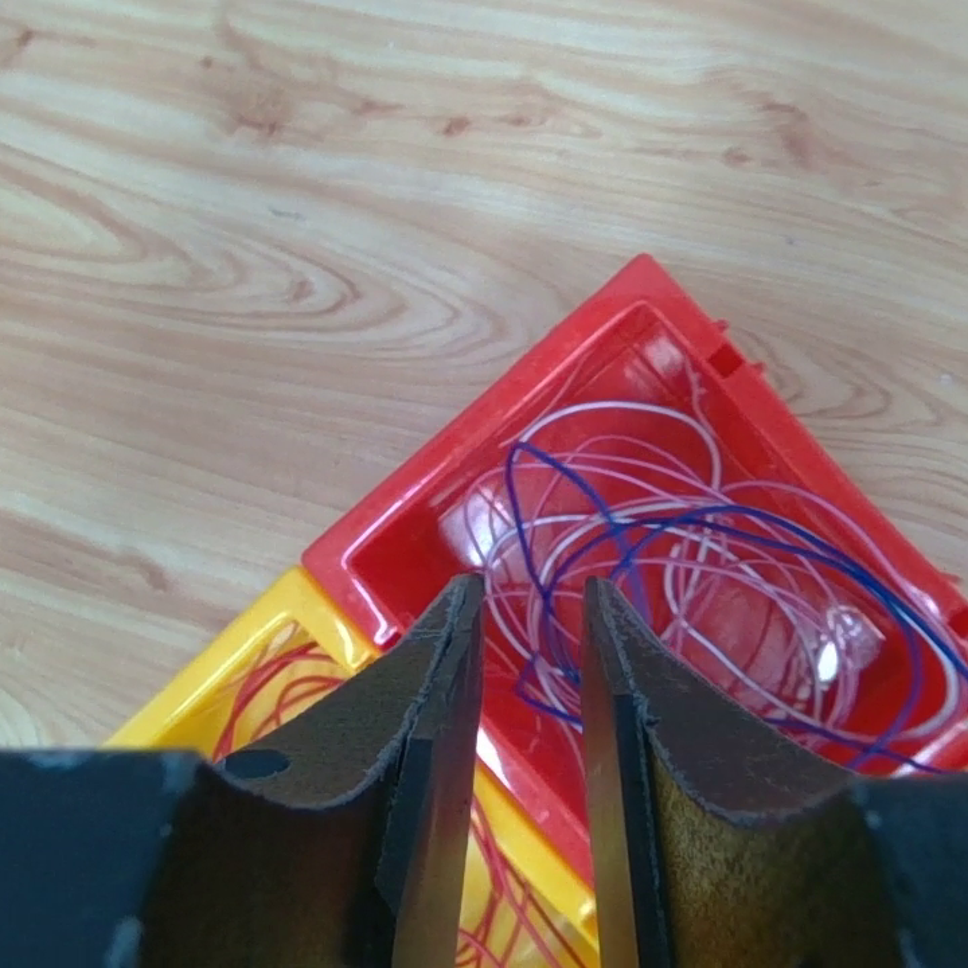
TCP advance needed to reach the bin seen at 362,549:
52 mm
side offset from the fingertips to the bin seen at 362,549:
45 mm to the left
